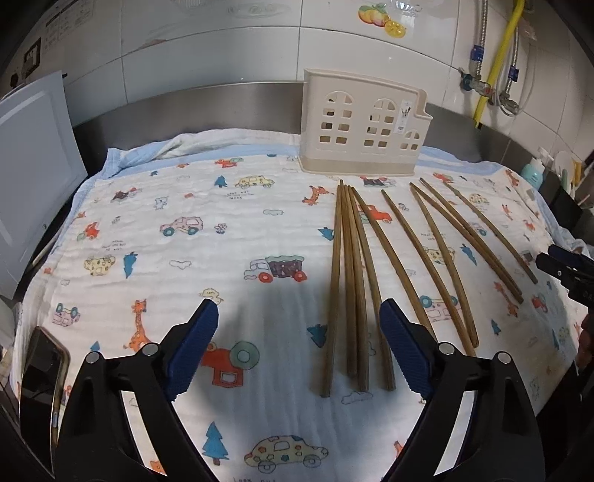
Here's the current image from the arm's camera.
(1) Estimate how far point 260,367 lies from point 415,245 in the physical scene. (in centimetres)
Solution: About 19.3 centimetres.
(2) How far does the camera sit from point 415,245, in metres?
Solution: About 0.225 metres.
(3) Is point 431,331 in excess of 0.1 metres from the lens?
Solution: Yes.
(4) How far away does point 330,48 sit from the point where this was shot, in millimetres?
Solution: About 293 millimetres.
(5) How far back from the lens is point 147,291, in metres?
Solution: About 0.166 metres.
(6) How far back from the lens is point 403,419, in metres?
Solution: About 0.109 metres.
